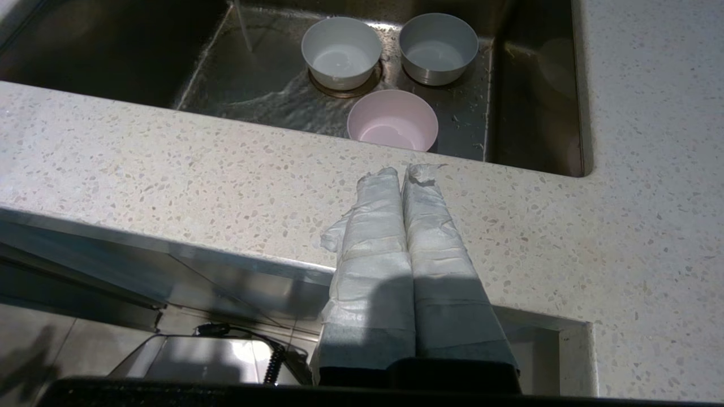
Prompt: Which of pixel <164, 20> or pixel <444, 172> is the shorter distance from the camera?
Response: pixel <444, 172>

Prompt: Quick one: depth of pixel <467, 232> in cm? Number only.
Response: 23.3

Prompt: What distance is pixel <467, 234> from the camera at in cm? Number only.
Response: 23.2

Prompt: Between pixel <164, 20> and pixel <444, 172>, what's the distance in cm? Number only.
Response: 51.1

